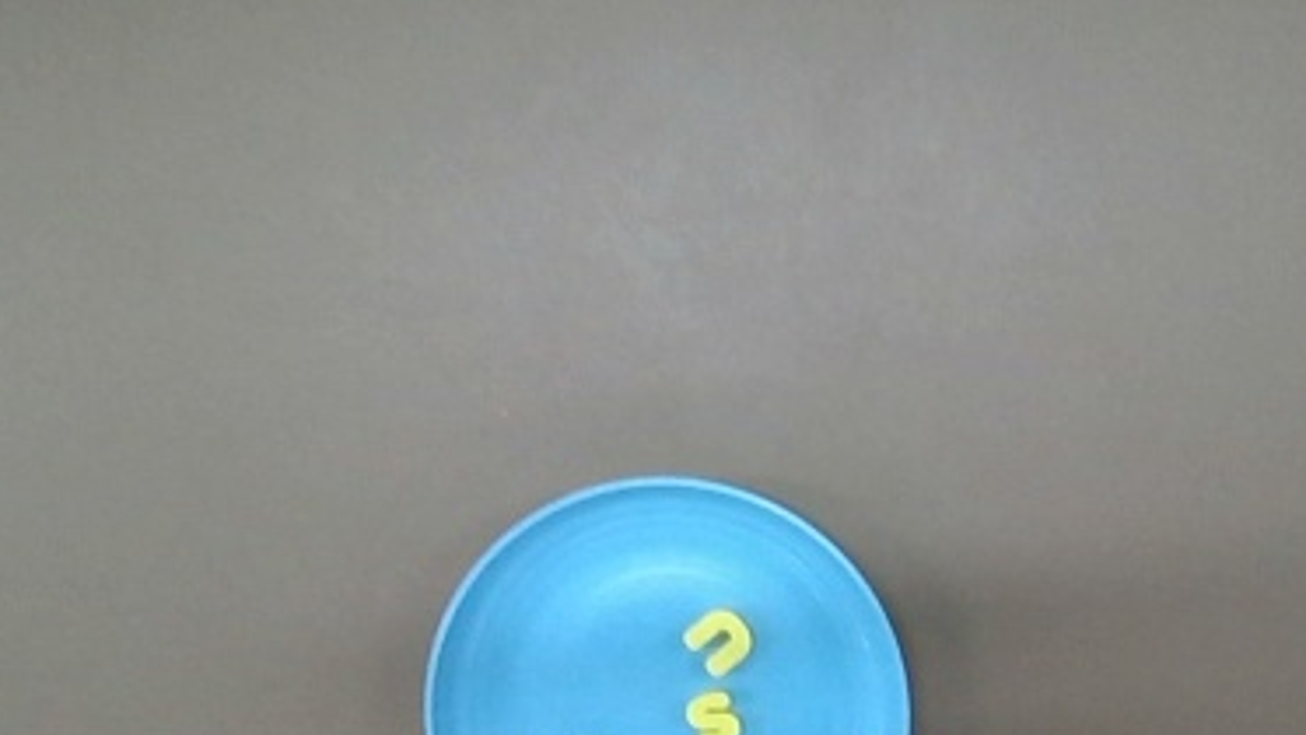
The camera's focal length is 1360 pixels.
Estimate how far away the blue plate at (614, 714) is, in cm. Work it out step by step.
True size ~ 19.7 cm
Edge pixels: (428, 714), (908, 714)
Size in the image = 908 - 428 = 480 px
Distance = focal length * true size / size in the image = 1360 * 19.7 / 480 = 55.8 cm
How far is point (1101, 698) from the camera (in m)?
0.569
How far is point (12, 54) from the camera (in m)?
0.548
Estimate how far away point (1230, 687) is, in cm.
56.6
